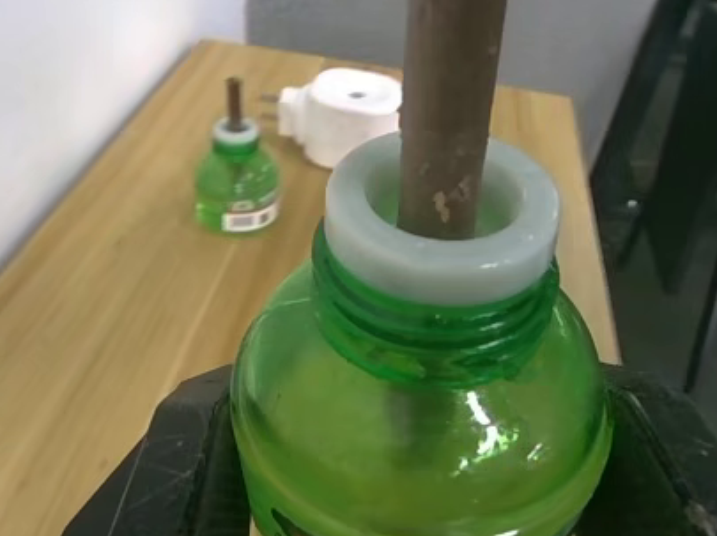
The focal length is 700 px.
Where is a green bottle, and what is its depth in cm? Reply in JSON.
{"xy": [424, 427], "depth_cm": 6.5}
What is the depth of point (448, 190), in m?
0.061
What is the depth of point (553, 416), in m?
0.069
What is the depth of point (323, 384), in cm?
6.8
